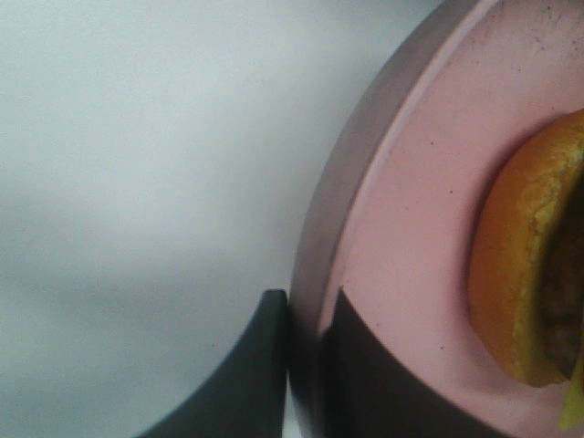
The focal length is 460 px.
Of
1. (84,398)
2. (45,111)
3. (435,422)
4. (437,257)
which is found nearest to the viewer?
(435,422)

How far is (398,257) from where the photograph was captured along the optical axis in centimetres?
12.9

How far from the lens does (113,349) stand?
20.8cm

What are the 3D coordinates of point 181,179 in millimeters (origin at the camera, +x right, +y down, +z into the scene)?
(-50, -10, 203)

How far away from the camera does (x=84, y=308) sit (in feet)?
0.643

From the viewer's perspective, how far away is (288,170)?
0.754 feet

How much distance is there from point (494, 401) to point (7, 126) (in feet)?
0.637

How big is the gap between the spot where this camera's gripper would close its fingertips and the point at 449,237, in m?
0.055

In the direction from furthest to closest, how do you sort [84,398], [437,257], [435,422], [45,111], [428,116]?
[84,398] > [45,111] > [437,257] > [428,116] > [435,422]

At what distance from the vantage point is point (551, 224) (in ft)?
0.425

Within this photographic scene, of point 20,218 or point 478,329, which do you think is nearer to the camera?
point 478,329

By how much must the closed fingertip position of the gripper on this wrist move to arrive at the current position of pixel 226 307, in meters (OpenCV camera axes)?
(-0.034, 0.023, 0.112)

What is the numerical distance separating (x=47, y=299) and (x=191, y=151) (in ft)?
0.276

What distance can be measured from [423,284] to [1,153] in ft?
0.504

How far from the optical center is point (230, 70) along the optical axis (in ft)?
0.662

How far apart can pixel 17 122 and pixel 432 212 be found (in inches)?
5.82

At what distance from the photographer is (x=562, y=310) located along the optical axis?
0.131m

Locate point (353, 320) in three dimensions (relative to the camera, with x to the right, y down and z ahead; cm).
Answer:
(1.2, 2.3, 8.9)

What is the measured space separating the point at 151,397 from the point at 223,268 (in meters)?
0.071

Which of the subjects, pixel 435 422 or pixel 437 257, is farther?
pixel 437 257

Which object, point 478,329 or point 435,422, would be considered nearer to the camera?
point 435,422

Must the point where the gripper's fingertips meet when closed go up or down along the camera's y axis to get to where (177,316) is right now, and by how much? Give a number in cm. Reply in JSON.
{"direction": "down", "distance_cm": 2.4}

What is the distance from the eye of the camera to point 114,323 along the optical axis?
205mm

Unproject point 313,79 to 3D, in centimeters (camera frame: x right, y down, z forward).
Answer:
(1.0, -6.0, 22.4)

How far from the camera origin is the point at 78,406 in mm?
207

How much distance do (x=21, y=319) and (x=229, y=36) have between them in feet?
0.474

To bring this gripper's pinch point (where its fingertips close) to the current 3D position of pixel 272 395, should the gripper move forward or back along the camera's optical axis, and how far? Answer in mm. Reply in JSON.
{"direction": "back", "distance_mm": 48}
